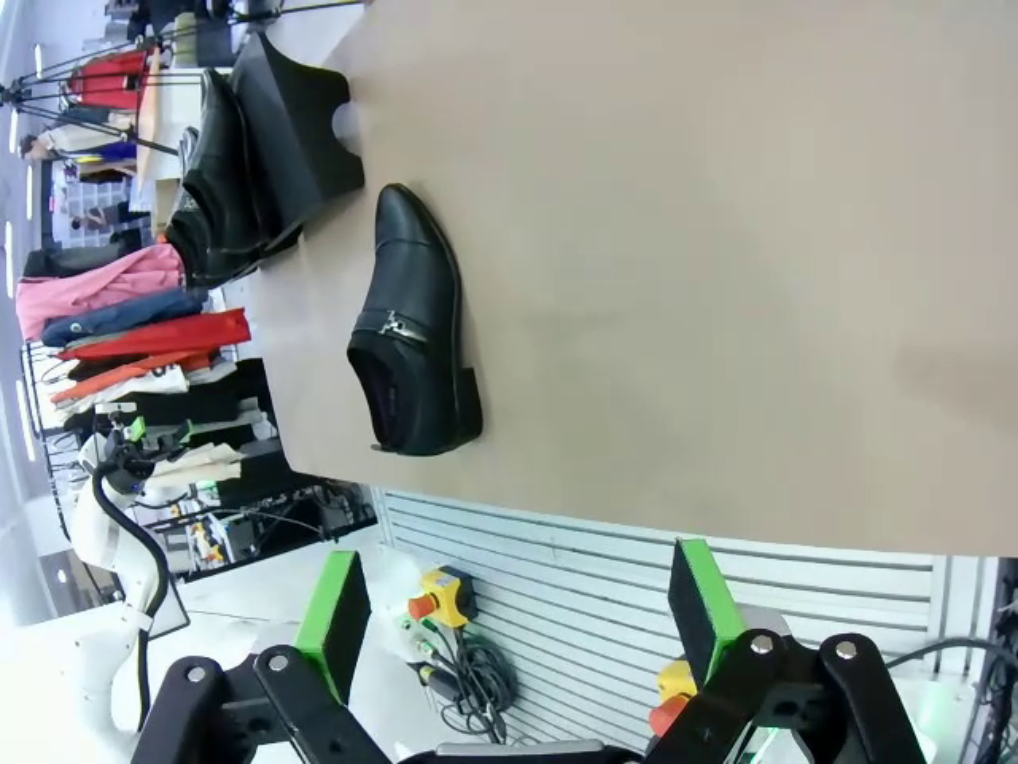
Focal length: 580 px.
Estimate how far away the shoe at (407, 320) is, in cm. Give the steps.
True size ≈ 10.1 cm
Edges: (354, 329), (459, 312)
Apparent size = √((459 - 354)² + (329 - 312)²) = 106 px
Depth = focal length × true size / apparent size = 580 × 10.1 / 106 = 55.3 cm
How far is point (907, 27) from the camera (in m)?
0.210
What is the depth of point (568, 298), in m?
0.444
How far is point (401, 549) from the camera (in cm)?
109.0
